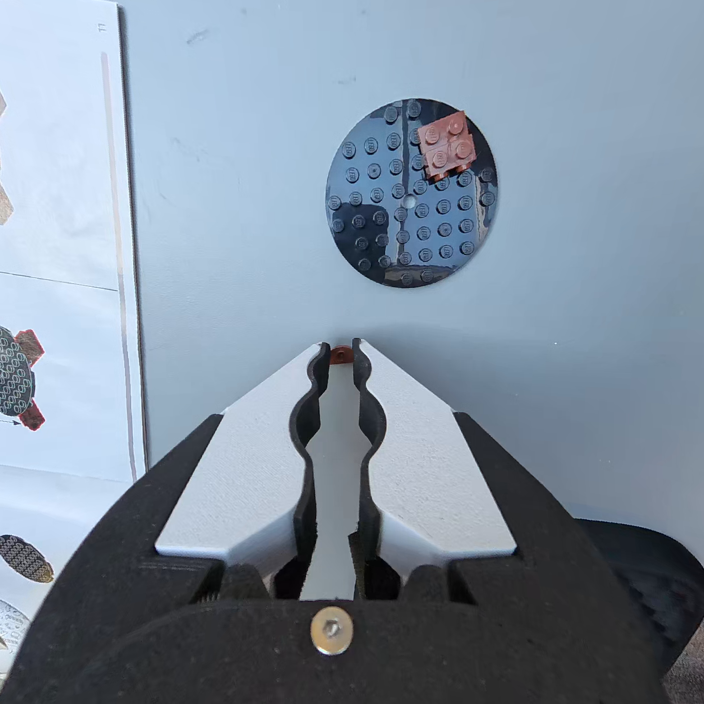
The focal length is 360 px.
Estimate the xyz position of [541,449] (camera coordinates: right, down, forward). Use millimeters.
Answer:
(92, 49, 175)

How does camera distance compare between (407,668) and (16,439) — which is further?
(16,439)

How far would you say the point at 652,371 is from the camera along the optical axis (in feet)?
0.536

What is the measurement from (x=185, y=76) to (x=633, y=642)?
0.189 metres

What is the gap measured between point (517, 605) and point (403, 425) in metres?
0.044

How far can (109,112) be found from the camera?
0.137 metres

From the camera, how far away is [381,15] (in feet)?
0.425

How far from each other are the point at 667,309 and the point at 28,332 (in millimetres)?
276

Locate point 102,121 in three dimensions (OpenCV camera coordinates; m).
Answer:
(-0.091, -0.083, 0.138)

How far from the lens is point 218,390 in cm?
16.9

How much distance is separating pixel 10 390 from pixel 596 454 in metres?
0.284

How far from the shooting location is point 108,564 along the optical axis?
5.9 cm

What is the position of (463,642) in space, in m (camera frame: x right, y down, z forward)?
(0.015, 0.039, 0.046)

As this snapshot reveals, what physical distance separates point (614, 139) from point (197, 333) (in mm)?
177

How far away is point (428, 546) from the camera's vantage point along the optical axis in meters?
0.062

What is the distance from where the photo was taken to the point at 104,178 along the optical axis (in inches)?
5.64

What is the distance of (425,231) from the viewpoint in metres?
0.145

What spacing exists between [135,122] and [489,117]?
0.420 ft

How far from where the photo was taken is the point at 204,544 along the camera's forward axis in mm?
62
